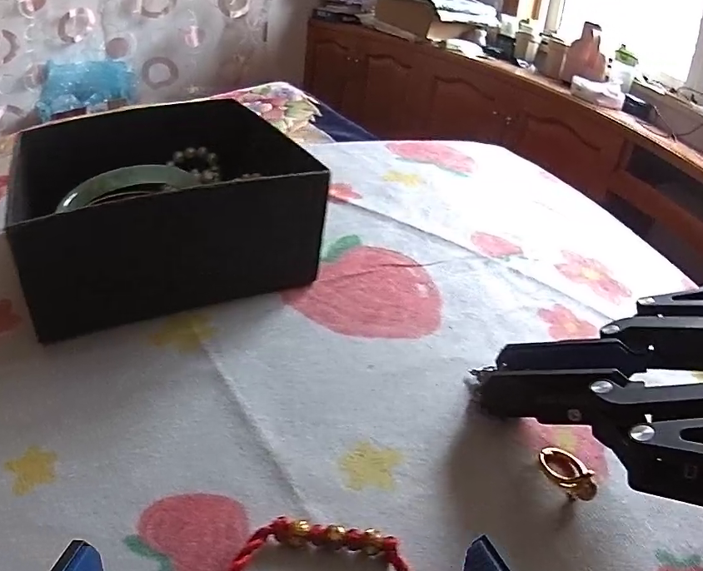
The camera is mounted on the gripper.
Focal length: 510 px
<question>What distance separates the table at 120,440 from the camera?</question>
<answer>approximately 15.1cm</answer>
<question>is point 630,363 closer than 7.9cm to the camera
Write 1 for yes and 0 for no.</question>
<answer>0</answer>
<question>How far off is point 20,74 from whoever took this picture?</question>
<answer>approximately 157.0cm</answer>
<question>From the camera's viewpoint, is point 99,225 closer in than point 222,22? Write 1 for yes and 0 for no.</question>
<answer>1</answer>
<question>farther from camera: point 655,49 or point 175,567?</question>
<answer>point 655,49</answer>
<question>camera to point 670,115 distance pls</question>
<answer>approximately 131.7cm</answer>
